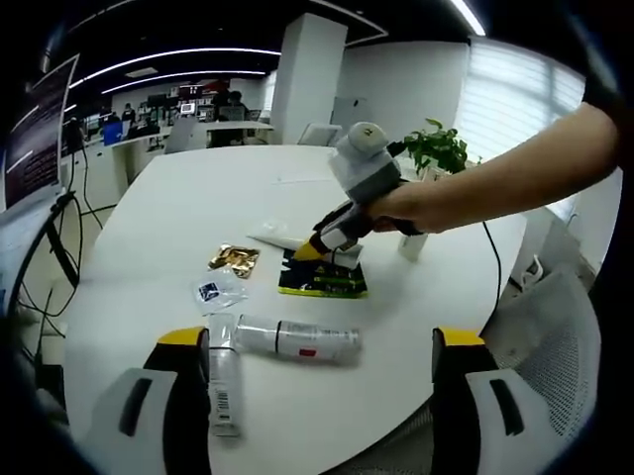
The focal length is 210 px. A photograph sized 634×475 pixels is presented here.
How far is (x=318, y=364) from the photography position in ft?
0.601

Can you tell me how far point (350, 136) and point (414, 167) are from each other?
4.087 feet

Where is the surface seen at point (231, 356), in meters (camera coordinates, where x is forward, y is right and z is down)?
(0.151, -0.080, 0.106)

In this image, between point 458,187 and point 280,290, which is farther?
point 280,290

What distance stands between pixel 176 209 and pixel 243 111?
3.626m

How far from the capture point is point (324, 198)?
1.725ft

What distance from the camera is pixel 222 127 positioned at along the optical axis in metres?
2.033

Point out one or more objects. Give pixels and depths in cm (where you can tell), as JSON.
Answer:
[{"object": "white round table", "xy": [178, 208], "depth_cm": 38.6}, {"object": "clear bottle", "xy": [296, 339]}]

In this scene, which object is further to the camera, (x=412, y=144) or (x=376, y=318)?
(x=412, y=144)

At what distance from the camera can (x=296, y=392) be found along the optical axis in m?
0.155

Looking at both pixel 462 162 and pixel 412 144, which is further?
pixel 412 144

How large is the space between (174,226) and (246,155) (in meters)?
0.582

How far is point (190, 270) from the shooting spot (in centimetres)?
25.4

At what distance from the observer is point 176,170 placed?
586 millimetres

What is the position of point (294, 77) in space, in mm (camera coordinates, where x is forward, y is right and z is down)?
(2228, -368, -2170)

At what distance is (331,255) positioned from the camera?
0.308 meters

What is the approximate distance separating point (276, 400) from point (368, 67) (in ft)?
13.047

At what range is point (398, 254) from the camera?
1.204ft
